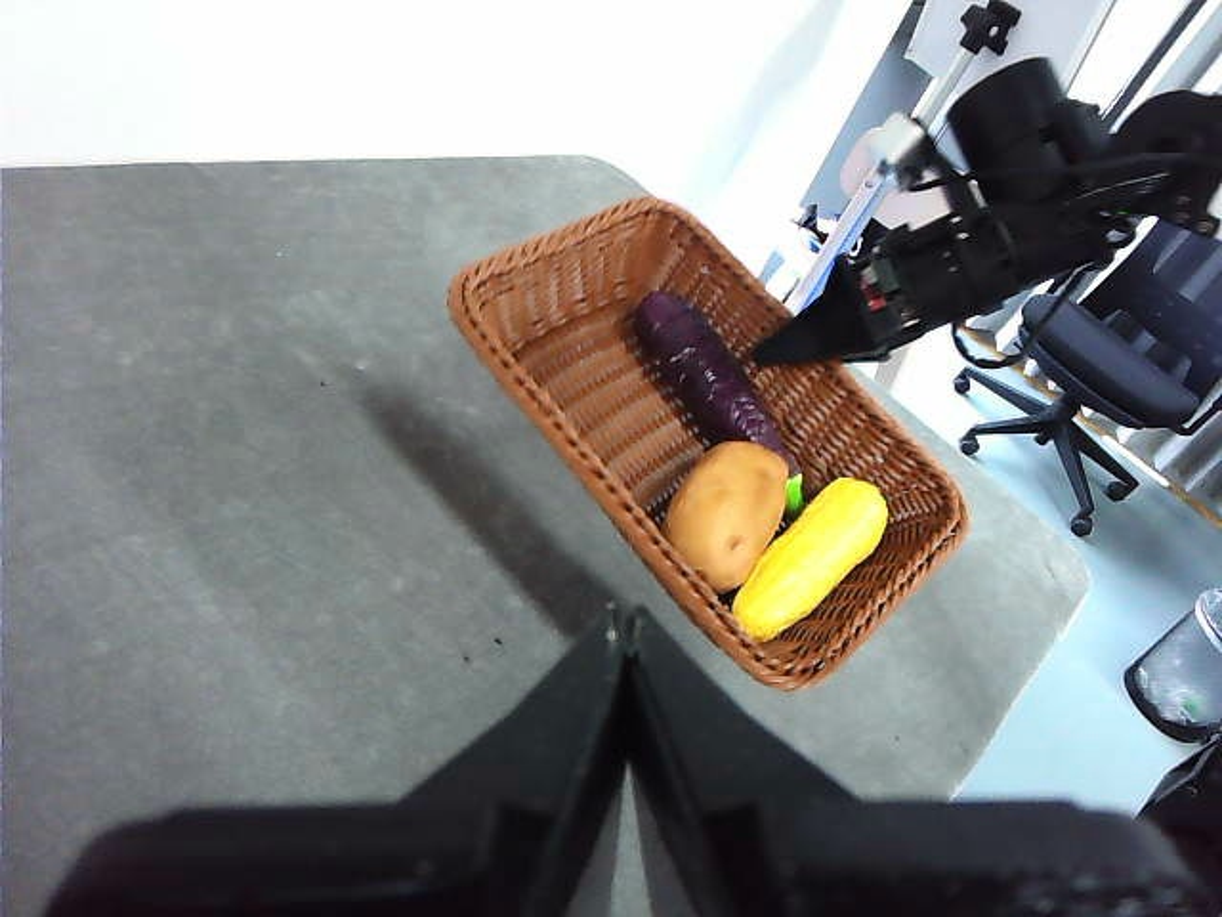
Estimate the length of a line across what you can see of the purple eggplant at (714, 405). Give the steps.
Physical size ~ 4.3 cm
Edge pixels: (697, 419), (747, 382)
Apparent size = sqrt((747 - 697)**2 + (419 - 382)**2) = 62 px
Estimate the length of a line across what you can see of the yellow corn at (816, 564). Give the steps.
Physical size ~ 4.5 cm
Edge pixels: (783, 531), (837, 585)
Apparent size = sqrt((837 - 783)**2 + (585 - 531)**2) = 76 px
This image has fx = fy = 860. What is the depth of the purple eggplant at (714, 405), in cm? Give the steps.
Depth = focal length * physical size / apparent size = 860 * 4.3 / 62 = 59.6 cm
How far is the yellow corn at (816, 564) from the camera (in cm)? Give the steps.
Depth = focal length * physical size / apparent size = 860 * 4.5 / 76 = 50.9 cm
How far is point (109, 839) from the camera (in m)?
0.055
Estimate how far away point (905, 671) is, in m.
0.650
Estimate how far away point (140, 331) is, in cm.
58.9
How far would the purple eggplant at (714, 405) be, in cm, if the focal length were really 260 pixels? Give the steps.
Depth = focal length * physical size / apparent size = 260 * 4.3 / 62 = 18.0 cm
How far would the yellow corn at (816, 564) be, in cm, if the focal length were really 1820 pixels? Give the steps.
Depth = focal length * physical size / apparent size = 1820 * 4.5 / 76 = 107.8 cm
